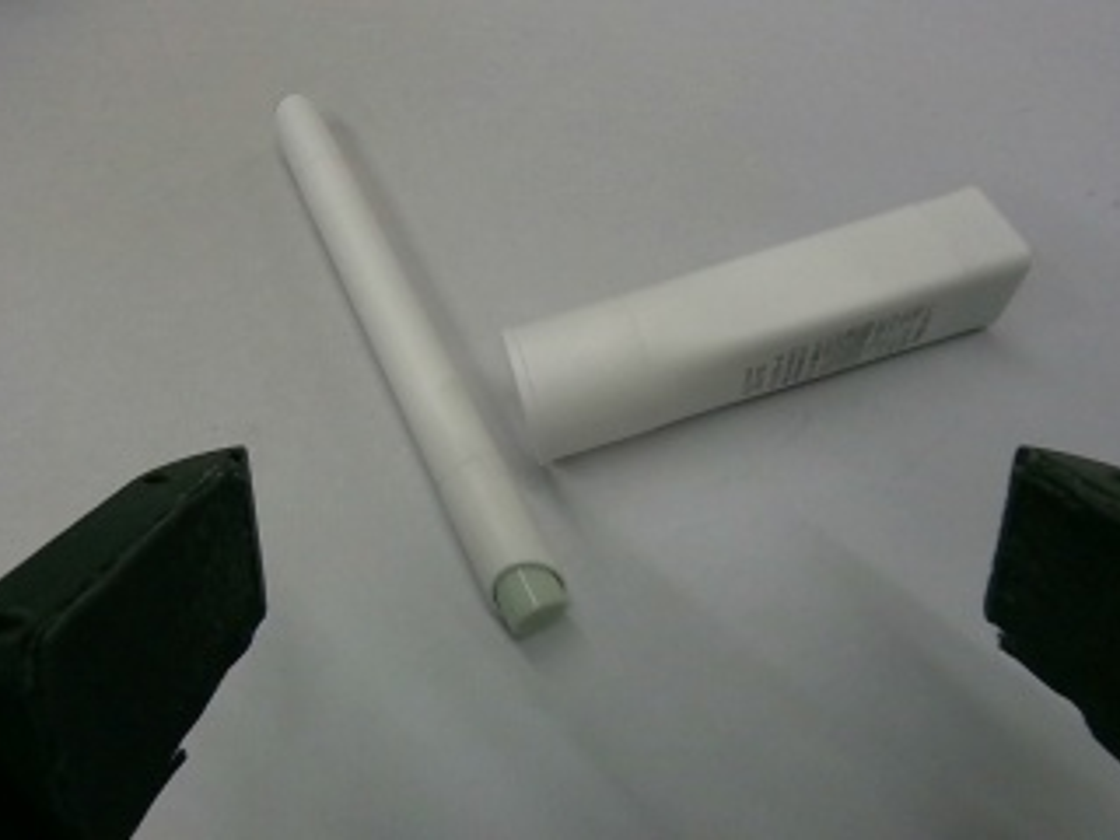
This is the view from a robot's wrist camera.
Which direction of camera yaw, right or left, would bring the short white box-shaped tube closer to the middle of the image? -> right
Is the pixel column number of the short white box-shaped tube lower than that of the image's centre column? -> no
